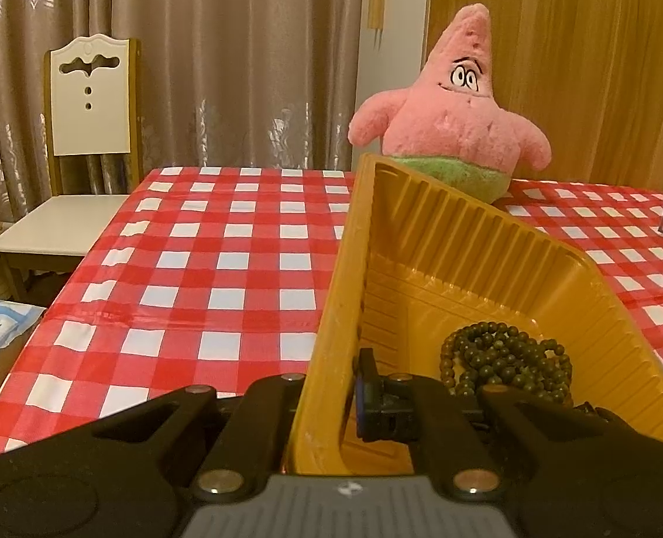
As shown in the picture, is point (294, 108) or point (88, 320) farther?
point (294, 108)

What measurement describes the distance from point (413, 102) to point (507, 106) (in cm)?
18.2

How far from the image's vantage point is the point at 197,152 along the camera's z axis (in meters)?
1.39

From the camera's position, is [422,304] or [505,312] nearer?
[422,304]

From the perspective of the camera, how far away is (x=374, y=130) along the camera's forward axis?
0.48m

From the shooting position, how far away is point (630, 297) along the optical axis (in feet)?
1.13

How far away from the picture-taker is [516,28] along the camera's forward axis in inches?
18.96

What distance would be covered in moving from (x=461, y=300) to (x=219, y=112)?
1232mm

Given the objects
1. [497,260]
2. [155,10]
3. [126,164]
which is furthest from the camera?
[126,164]

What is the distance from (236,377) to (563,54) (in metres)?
0.58

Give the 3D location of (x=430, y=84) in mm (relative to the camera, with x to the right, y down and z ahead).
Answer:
(111, -208, 454)

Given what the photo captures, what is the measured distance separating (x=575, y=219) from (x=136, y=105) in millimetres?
1238

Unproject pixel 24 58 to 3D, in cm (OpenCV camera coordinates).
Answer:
(-110.3, -72.6, 112.9)

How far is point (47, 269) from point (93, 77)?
2.010 feet

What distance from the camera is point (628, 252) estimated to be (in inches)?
16.63

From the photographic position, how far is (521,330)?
12.47 inches

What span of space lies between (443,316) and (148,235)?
0.28 m

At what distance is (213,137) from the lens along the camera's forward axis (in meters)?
1.37

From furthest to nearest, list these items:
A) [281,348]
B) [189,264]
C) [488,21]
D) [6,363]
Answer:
[6,363] > [488,21] > [189,264] > [281,348]

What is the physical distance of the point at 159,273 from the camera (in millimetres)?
349

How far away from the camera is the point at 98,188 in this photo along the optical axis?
1.37 m

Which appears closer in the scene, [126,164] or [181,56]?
[181,56]

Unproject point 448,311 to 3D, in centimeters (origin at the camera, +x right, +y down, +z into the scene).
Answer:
(8.3, 3.1, 30.3)
